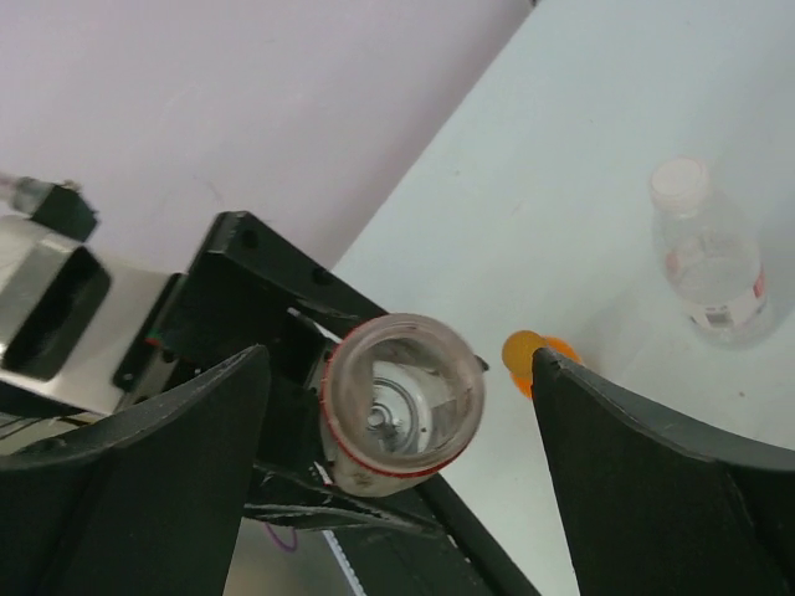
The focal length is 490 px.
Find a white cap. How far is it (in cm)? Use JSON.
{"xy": [680, 185], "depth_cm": 28.3}
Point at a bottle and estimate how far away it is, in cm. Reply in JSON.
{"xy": [708, 248], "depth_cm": 31.8}
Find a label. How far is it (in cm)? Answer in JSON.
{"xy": [729, 316], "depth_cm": 37.4}
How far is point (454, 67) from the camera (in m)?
0.85
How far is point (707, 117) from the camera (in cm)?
53.4
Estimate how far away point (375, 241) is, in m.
0.80
